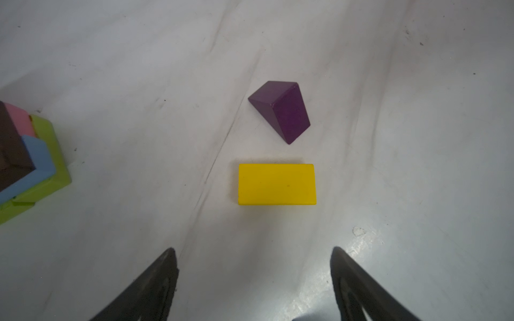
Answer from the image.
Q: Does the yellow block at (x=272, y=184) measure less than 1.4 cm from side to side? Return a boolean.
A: false
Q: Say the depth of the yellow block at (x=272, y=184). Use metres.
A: 0.141 m
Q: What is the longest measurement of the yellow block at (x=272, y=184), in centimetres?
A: 6.0 cm
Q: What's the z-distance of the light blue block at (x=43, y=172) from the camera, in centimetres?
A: 12.9 cm
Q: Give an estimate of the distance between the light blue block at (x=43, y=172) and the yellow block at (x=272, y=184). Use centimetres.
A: 16.6 cm
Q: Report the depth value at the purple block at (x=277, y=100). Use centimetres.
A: 14.1 cm
